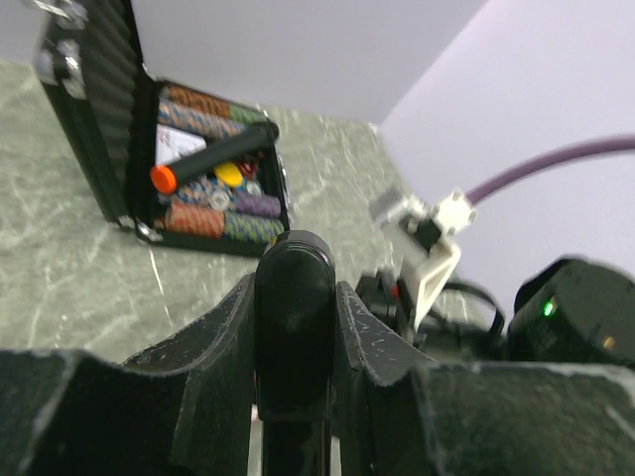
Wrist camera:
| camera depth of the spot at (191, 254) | 506 mm |
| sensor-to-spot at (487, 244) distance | 794 mm |
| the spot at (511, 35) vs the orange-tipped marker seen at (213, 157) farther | The spot at (511, 35) |
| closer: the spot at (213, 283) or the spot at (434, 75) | The spot at (213, 283) |
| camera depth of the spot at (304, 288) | 130 mm |
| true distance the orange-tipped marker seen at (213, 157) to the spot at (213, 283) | 172 mm |
